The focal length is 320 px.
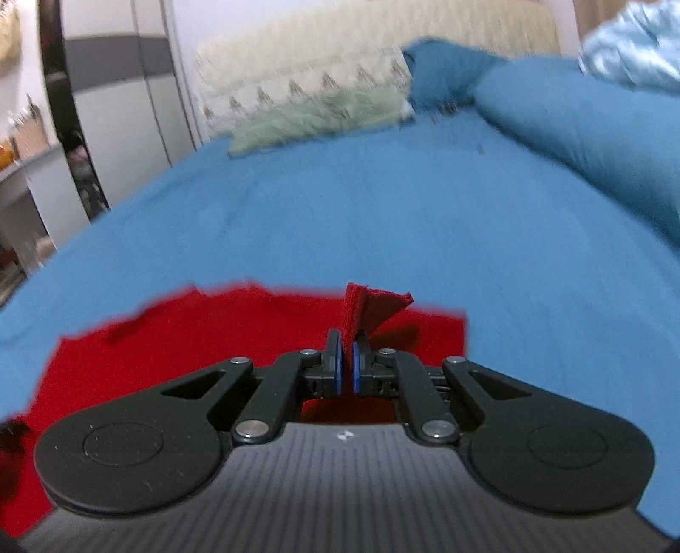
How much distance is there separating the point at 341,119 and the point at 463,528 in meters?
1.070

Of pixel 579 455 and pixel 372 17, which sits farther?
pixel 372 17

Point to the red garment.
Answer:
[238, 335]

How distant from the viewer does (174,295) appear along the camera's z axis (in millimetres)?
339

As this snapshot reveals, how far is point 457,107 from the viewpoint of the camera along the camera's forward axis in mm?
1093

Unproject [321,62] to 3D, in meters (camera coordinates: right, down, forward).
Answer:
(-0.090, -0.879, 1.119)

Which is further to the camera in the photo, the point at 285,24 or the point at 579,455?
the point at 285,24

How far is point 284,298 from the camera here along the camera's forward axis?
294 mm

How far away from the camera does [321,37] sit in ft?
3.481

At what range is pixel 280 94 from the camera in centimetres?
127.4

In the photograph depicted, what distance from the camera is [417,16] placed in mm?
1002

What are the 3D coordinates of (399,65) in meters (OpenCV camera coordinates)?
(0.242, -0.885, 1.131)

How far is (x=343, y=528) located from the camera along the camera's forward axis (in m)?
0.037

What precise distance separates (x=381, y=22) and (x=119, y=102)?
128.3 cm

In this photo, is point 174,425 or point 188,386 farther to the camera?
point 188,386

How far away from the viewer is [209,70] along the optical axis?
1.101 metres

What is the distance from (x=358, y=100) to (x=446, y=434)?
43.95 inches

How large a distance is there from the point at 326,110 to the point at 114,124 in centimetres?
103.7
